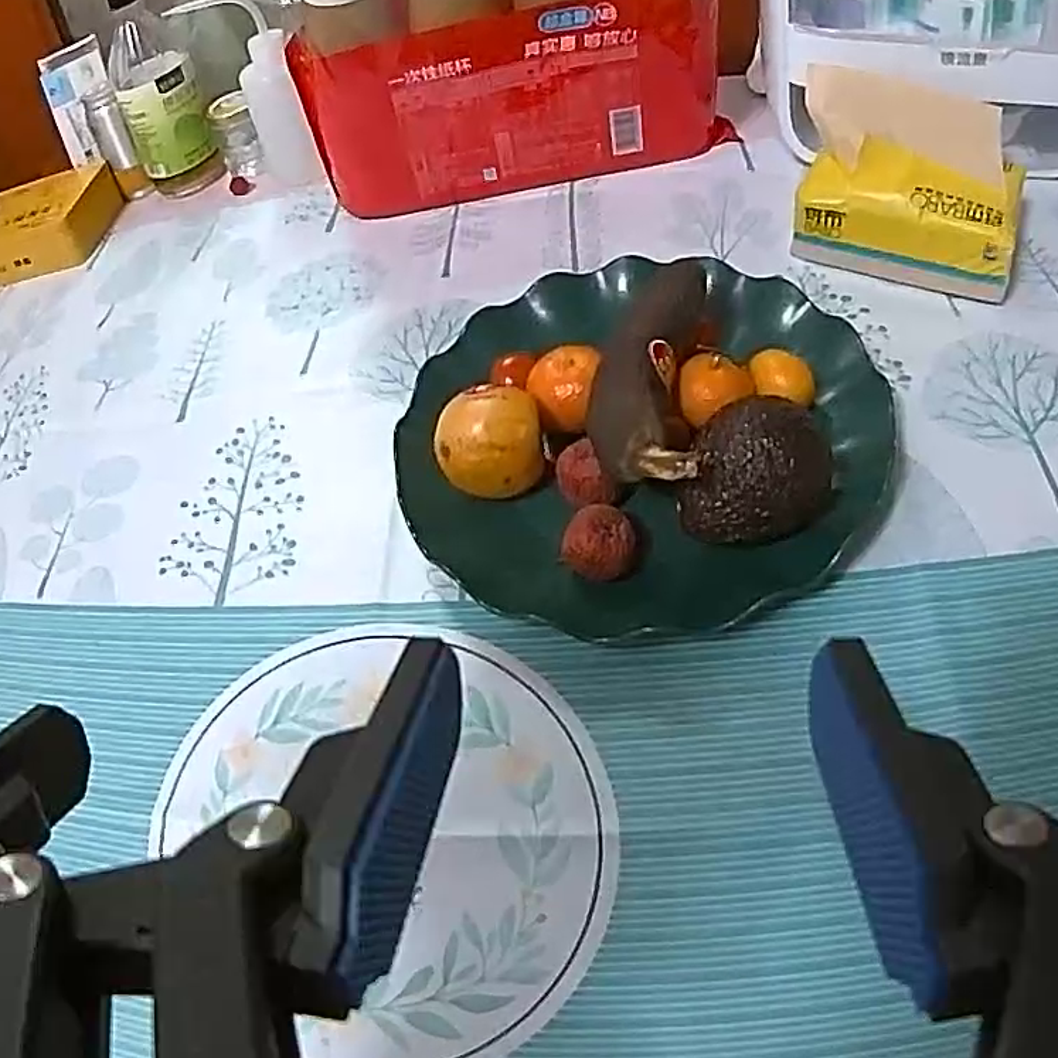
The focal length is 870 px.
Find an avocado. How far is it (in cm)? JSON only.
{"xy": [755, 469], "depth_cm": 35.1}
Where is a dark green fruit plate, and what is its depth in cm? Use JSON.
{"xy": [721, 584], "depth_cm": 36.6}
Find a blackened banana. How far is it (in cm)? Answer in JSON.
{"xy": [638, 380], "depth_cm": 37.9}
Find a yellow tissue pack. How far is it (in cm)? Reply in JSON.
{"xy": [914, 221], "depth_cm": 47.1}
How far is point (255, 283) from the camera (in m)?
0.57
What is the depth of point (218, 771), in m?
0.33
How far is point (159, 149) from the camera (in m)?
0.64
